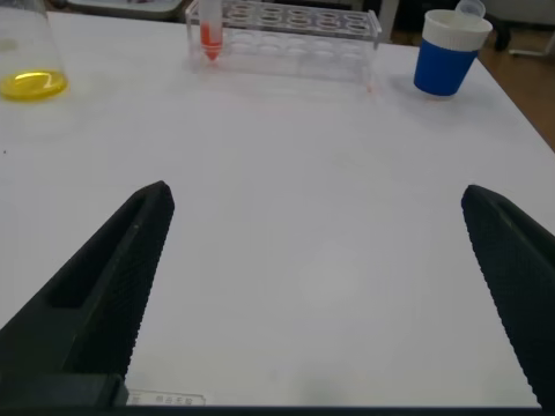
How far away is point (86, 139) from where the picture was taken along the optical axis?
1.239ft

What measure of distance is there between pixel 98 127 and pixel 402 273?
1.083 feet

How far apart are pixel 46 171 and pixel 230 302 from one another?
0.216 meters

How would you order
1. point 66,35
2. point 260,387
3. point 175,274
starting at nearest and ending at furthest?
1. point 260,387
2. point 175,274
3. point 66,35

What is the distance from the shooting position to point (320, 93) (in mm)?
480

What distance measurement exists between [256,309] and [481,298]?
16.2 centimetres

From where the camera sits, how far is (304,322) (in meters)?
0.245

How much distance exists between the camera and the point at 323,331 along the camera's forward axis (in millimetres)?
242

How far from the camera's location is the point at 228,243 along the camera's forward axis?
0.952ft

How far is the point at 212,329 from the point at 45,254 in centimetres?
13.7

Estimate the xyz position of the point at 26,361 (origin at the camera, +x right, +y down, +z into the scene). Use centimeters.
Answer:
(-5.3, 3.2, 7.9)

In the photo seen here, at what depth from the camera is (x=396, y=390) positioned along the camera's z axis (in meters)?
0.216

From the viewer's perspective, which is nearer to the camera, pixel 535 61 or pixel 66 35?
pixel 66 35

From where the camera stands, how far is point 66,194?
318 mm

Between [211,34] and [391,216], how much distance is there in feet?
1.064

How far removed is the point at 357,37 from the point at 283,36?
9.8cm

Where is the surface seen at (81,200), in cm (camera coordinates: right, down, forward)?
(-16.2, -0.6, 31.5)

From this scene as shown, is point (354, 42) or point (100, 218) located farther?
point (354, 42)

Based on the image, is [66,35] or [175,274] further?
[66,35]

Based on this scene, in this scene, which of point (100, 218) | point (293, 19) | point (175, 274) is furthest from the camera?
point (293, 19)

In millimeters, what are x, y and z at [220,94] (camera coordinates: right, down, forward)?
(-69, -139, 461)

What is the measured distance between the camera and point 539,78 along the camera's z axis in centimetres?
237.4

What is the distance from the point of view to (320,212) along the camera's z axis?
32.1cm
